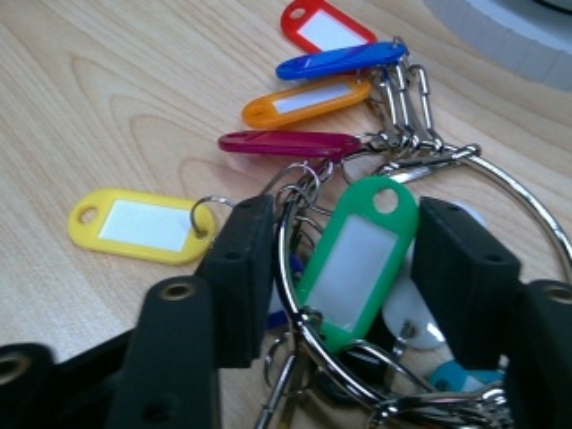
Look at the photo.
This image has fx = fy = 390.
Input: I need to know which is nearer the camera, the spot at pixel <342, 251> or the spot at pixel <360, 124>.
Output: The spot at pixel <342, 251>.
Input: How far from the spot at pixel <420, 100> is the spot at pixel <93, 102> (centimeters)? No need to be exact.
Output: 12 cm.
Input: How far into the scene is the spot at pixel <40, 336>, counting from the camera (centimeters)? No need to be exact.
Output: 11 cm.
